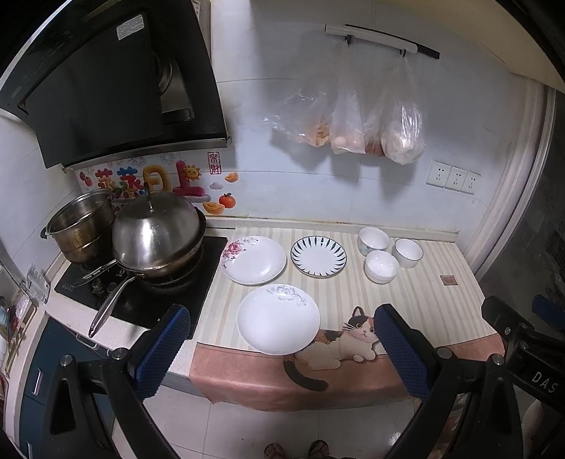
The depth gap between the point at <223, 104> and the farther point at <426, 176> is 3.4 in.
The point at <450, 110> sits 19.1 in from the camera.
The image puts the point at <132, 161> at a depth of 26.9 in.
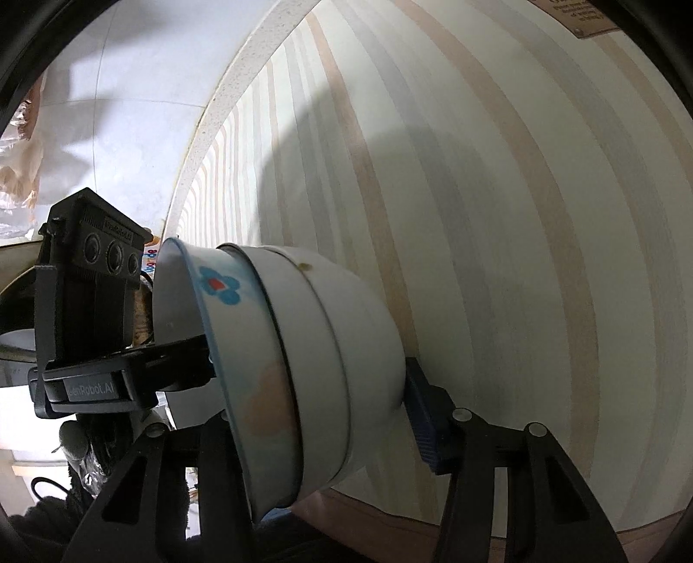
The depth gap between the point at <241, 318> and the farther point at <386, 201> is 2.0 in.
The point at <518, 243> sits 3.0 in from the camera.
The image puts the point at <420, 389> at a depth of 3.6 in.
